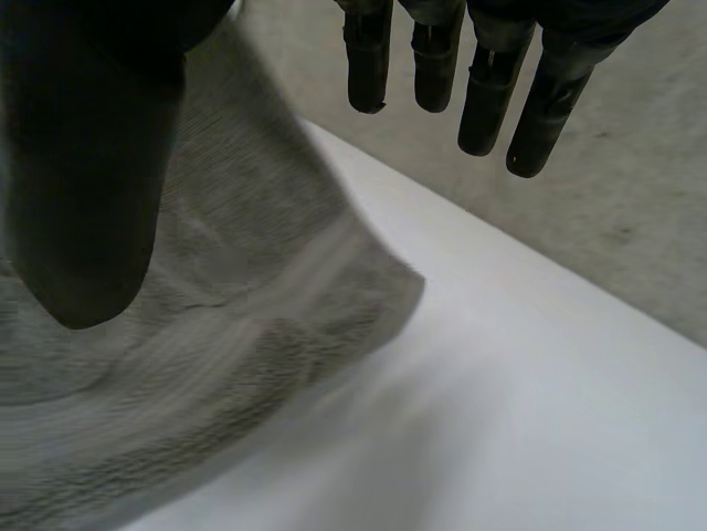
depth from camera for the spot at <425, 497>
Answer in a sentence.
From where the picture was taken, the spot at <425, 497> is about 28.6 centimetres away.
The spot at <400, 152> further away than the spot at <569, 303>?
Yes.
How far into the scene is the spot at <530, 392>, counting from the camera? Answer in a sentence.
Seen from the camera, the spot at <530, 392> lies at a depth of 38.1 centimetres.
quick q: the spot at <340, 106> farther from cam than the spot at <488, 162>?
Yes.
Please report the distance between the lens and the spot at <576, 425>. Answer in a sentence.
From the viewpoint of this photo, the spot at <576, 425> is 36.3 centimetres away.
